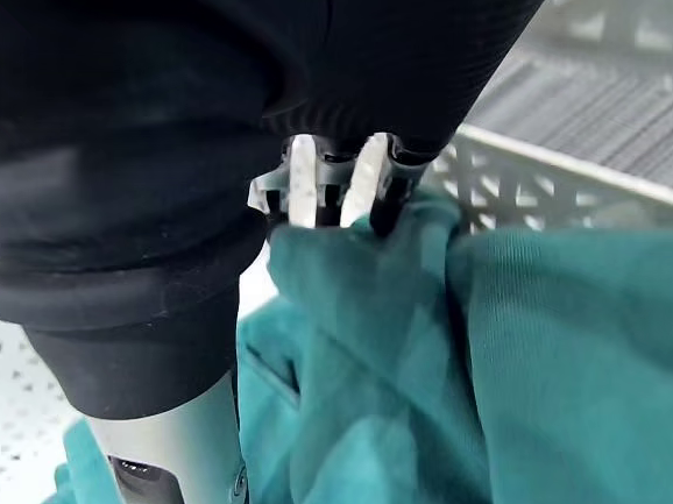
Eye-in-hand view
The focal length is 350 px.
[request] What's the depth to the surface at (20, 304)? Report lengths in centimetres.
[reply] Approximately 5.3 cm.
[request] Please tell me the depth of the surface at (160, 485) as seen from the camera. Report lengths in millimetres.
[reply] Approximately 75 mm.
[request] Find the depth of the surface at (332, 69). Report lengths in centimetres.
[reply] Approximately 6.6 cm.
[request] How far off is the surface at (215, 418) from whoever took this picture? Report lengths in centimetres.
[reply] Approximately 7.6 cm.
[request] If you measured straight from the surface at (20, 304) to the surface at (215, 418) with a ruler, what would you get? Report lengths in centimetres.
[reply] Approximately 4.3 cm.
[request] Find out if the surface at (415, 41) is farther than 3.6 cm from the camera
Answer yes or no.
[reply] Yes.
